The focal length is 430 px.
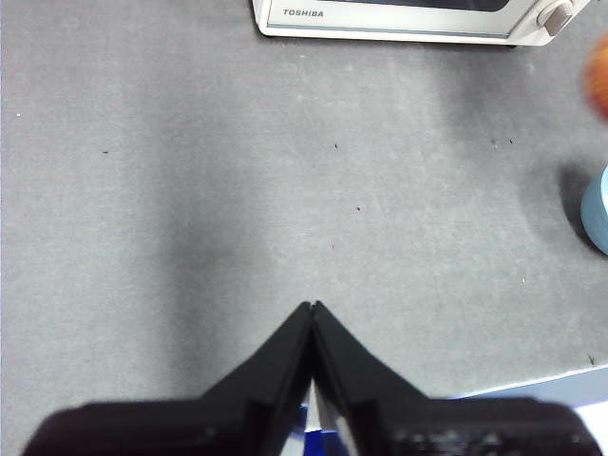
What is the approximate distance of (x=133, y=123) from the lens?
40.3cm

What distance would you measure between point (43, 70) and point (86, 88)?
0.042 metres

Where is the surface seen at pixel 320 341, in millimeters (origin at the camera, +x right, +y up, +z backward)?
(2, -27, -103)

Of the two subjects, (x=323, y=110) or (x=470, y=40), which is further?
(x=470, y=40)

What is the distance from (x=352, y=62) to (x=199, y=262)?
0.287 meters

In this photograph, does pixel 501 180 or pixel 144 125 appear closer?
pixel 144 125

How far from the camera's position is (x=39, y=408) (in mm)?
310

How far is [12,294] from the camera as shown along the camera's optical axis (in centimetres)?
33.2

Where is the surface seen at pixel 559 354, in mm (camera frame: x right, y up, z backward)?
(241, -123, -421)

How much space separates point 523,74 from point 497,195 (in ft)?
0.611

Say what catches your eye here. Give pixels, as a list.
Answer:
- bowl [598, 210]

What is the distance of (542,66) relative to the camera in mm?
561

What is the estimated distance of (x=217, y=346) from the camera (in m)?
0.352

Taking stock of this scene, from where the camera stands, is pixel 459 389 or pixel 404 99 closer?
pixel 459 389

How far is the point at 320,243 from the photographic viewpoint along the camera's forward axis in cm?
40.5

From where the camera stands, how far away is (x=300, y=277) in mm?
389

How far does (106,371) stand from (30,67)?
0.285m

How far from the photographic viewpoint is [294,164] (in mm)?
427
